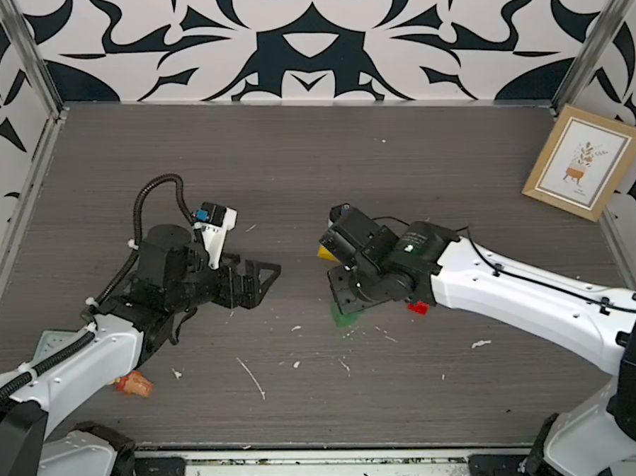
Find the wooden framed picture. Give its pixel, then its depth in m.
(584, 163), 1.014 m
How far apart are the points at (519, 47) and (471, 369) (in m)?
0.689
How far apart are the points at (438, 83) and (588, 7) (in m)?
0.327
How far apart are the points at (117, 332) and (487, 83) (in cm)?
98.1
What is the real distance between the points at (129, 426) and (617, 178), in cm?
94.9
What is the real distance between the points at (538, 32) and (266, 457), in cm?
96.5
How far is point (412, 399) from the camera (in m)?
0.839
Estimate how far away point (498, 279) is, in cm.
52.4
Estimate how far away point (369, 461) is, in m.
0.789
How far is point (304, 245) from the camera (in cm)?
100.0
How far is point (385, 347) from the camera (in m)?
0.891
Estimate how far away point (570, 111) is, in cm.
99.4
